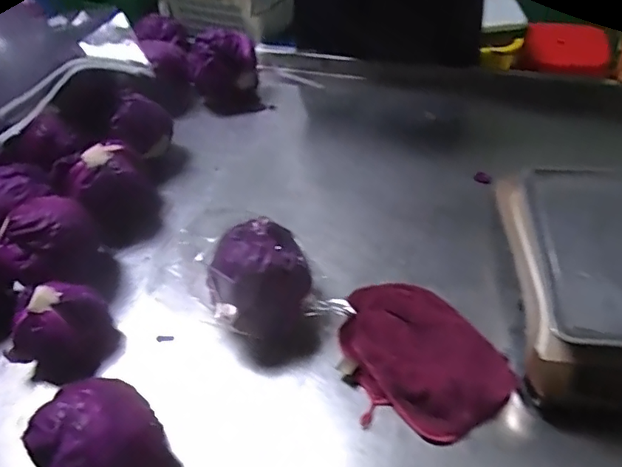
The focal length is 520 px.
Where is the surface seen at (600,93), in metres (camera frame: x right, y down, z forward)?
(0.484, -0.234, 0.878)

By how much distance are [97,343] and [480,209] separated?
556 mm

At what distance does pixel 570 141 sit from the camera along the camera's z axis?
2.885ft

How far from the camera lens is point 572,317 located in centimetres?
47.0

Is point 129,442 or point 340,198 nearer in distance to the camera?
point 129,442

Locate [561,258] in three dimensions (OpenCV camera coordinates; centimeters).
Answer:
(24.8, 2.4, 51.9)

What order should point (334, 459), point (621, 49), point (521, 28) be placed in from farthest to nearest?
point (621, 49)
point (521, 28)
point (334, 459)

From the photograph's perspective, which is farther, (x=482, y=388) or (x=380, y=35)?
(x=380, y=35)

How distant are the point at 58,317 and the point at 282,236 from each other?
27.1 centimetres

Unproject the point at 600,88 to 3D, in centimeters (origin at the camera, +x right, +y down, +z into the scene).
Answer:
(48.5, -24.3, 87.7)

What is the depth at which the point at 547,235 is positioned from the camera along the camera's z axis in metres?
0.537

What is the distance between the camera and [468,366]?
527 mm

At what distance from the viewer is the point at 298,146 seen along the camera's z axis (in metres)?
0.883

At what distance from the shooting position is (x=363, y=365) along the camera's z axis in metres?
0.557

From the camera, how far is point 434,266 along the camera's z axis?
70.2 cm

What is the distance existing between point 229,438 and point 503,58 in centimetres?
134.5

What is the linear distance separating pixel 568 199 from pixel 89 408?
52.7 centimetres

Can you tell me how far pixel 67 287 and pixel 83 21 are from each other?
17.30 inches

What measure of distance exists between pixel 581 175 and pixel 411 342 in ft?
0.900

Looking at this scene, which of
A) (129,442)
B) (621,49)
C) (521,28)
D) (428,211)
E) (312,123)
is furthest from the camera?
(621,49)

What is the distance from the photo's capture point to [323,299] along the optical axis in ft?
2.057

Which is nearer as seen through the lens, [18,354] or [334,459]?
[334,459]

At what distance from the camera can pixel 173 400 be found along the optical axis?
60.0cm
